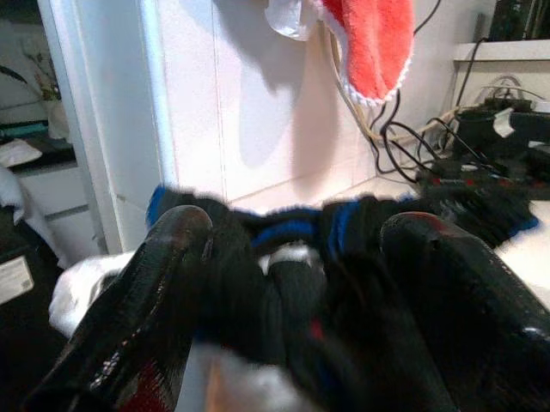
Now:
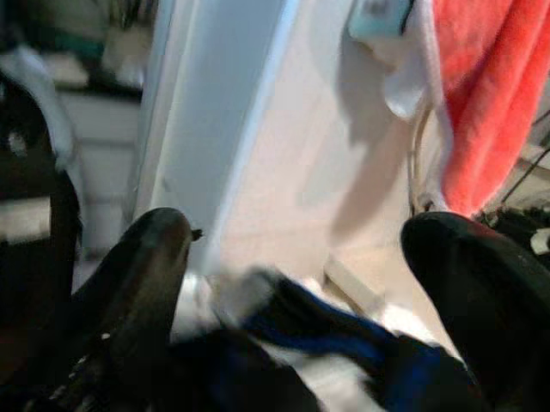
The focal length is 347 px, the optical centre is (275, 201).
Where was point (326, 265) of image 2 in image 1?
hidden
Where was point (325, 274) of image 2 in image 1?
hidden
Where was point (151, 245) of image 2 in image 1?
on the gripper
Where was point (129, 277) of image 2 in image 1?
on the gripper
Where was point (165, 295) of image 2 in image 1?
on the gripper
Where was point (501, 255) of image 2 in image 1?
on the gripper
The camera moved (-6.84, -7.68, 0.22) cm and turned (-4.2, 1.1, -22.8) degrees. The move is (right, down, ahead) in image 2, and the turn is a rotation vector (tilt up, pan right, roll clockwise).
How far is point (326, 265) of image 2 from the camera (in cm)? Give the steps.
In image 1: hidden, so can't triangulate
Estimated depth: about 53.5 cm
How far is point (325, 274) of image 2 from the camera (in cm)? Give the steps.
In image 1: hidden, so can't triangulate
Estimated depth: about 52.5 cm
